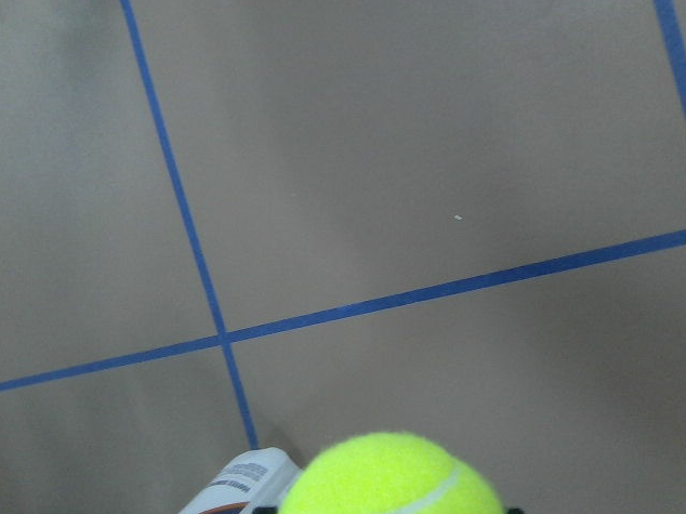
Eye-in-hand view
For the spot at pixel (365, 450) versus the spot at pixel (185, 213), the deeper object is the spot at pixel (185, 213).
The real-world distance between the spot at pixel (271, 264) and the spot at pixel (453, 400) is approximately 18.9 centimetres.
Along the camera's viewing axis, the spot at pixel (271, 264) is 43.5 centimetres out.
The range from the camera to the spot at pixel (453, 400) is 39.1 centimetres.
The spot at pixel (321, 163) and the spot at pixel (193, 478) differ in depth, and the closer of them is the spot at pixel (321, 163).
